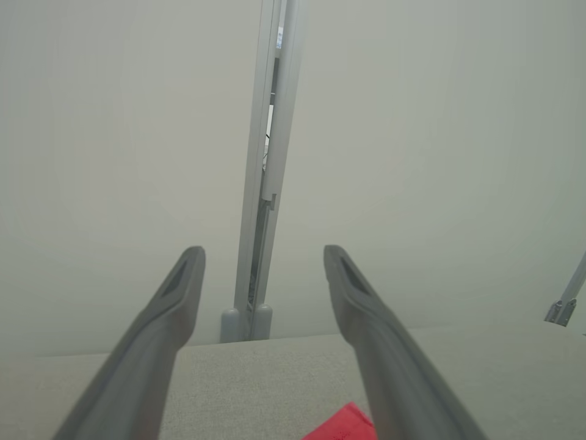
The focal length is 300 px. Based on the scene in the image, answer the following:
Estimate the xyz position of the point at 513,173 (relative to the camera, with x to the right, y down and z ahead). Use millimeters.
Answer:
(523, -109, 746)

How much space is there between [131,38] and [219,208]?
0.968 feet

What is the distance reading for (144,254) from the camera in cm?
54.0

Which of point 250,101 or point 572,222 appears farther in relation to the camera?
point 572,222

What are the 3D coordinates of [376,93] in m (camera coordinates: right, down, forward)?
(0.155, -0.236, 0.583)

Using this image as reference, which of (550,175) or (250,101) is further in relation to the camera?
(550,175)

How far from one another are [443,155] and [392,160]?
12.2cm

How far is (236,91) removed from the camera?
501mm

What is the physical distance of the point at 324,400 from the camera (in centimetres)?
30.5

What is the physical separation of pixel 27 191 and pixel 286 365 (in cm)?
48.3

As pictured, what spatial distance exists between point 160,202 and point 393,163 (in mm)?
469

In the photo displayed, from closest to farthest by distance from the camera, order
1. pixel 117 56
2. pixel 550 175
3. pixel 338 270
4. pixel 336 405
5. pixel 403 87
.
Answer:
1. pixel 338 270
2. pixel 336 405
3. pixel 117 56
4. pixel 403 87
5. pixel 550 175

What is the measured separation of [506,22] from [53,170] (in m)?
0.867

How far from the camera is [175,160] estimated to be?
50.5 centimetres

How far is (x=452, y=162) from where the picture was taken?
687mm

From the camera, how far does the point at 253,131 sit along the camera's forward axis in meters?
0.532

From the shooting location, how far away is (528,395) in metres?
0.357

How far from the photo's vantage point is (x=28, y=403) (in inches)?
9.74

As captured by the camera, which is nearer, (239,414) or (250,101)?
(239,414)

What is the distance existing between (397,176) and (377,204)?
0.233 feet

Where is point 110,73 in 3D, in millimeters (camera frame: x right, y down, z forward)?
(-274, -221, 432)

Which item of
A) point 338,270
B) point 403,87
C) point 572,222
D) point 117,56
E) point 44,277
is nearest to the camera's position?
point 338,270

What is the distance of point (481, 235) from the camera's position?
78.9cm
